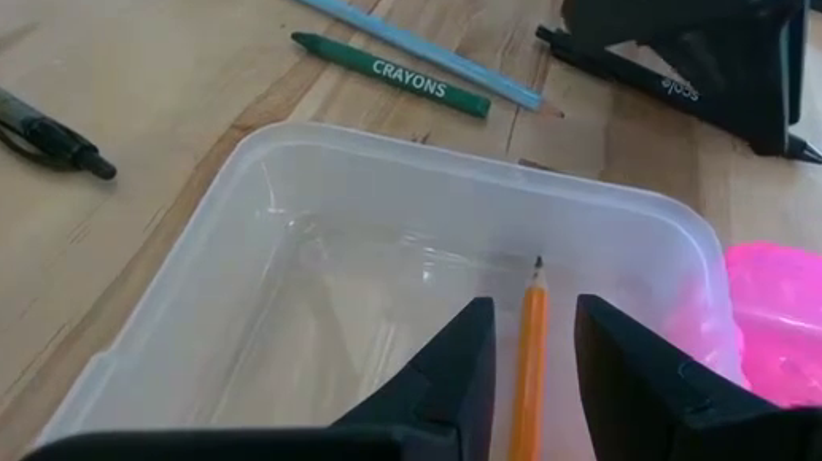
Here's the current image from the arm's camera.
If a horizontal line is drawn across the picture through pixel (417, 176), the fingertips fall below it.
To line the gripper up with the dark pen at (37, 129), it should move 147 mm to the left and 29 mm up.
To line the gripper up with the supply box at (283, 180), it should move 68 mm to the left and 16 mm up.
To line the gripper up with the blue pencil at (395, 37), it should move 49 mm to the left and 55 mm up.
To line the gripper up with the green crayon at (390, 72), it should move 48 mm to the left and 42 mm up.
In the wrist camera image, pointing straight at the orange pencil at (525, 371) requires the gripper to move down.
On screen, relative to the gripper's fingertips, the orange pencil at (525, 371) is lower.
